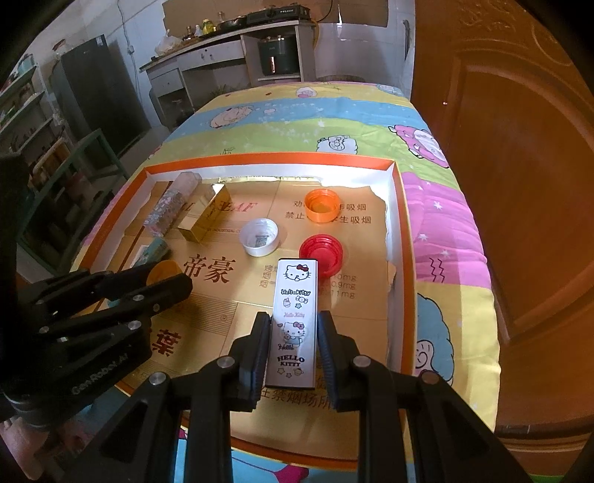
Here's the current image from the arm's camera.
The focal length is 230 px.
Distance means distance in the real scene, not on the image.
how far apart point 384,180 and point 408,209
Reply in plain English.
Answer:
Close to 1.4 inches.
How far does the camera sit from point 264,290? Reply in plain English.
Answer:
It's roughly 6.3 inches from the lens.
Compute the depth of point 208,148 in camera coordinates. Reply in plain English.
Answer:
That's 11.6 inches.
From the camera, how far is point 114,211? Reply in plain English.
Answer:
Roughly 8.0 inches.
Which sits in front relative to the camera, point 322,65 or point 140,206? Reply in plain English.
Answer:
Point 140,206 is closer.
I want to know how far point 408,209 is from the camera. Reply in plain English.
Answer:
I'd estimate 7.3 inches.
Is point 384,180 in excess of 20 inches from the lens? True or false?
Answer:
false
